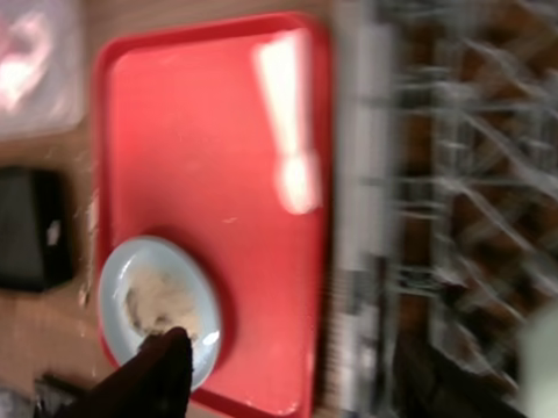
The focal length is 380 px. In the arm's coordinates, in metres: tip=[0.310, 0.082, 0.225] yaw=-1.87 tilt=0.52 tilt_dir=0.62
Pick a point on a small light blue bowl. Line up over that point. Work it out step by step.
Small light blue bowl: pixel (147, 251)
Spot straight below the gripper: (412, 221)
Offset right in the picture ≈ -0.297 m
Offset up in the picture ≈ -0.058 m
Picture right, in the arm's axes = (cos(yaw), sin(yaw)) = (cos(-1.87), sin(-1.87)) = (-0.295, -0.956)
Picture up, in the arm's axes = (-sin(yaw), cos(yaw)) = (0.956, -0.295)
Move = offset right × picture right + offset up × picture up = -0.297 × (-0.295, -0.956) + (-0.058) × (0.956, -0.295) = (0.032, 0.301) m
New position = tip + move = (0.310, 0.082) + (0.032, 0.301) = (0.342, 0.383) m
Length of the move = √(0.032² + 0.301²) = 0.303 m
Lined up already (within 0.02 m)? 0.303 ≥ 0.02, so no
